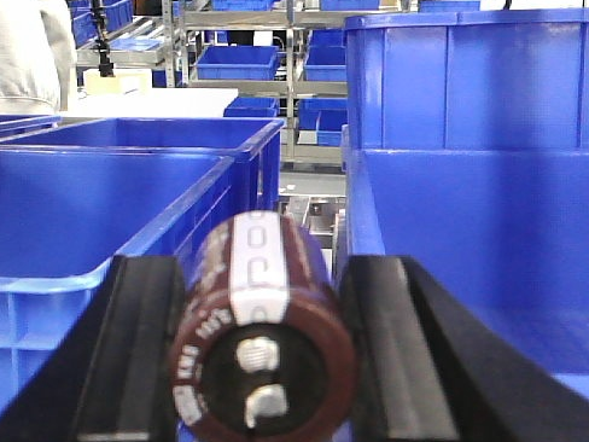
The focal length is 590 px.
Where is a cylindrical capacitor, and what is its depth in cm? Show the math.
Location: (264, 367)
Edge pixels: (179, 328), (344, 328)
Apparent size = 344 − 179 = 165 px
Real size ≈ 2.5 cm
Distance from the camera = focal length × real size ÷ apparent size = 590 × 2.5 ÷ 165 = 8.9 cm
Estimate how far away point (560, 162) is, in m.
0.56
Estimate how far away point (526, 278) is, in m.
0.58
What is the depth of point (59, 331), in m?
0.28
